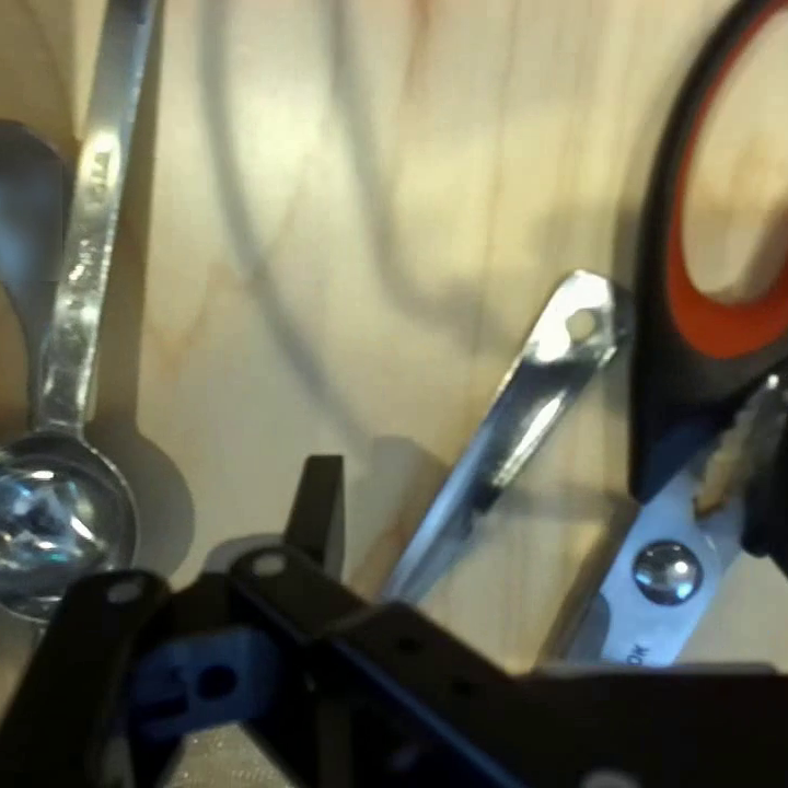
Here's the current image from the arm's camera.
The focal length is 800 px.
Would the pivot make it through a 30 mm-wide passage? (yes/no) Yes
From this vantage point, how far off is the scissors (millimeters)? 160 mm
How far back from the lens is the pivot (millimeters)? 185 mm
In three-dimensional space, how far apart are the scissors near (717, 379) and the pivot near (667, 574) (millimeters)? 51 mm
